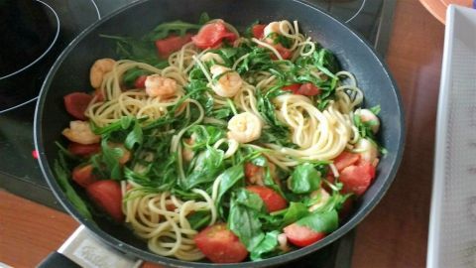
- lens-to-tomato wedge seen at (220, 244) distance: 19 inches
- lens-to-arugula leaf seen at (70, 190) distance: 20 inches
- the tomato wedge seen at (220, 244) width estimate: 1 inch
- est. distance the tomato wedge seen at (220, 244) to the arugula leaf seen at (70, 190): 5 inches
